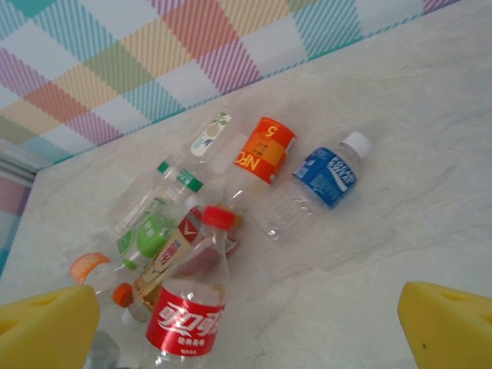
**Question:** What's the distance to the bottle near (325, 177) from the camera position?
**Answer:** Judging by eye, the bottle near (325, 177) is 33.0 centimeters from the camera.

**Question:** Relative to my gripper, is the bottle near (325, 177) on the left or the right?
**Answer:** With respect to the fingers, the bottle near (325, 177) is located on the right.

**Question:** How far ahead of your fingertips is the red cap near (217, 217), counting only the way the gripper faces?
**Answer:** The red cap near (217, 217) lies ahead of the gripper tips, along the gripper axis, by 25.1 centimeters.

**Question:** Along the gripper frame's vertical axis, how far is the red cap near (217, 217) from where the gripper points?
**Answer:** For the arm to point straight at the red cap near (217, 217), its up/down shift in the tool frame is 12.8 centimeters down.

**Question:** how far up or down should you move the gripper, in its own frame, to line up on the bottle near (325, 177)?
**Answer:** The gripper's vertical error to the bottle near (325, 177), expressed in its own frame, is 6.5 centimeters down.

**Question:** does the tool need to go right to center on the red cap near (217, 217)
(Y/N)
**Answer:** N.

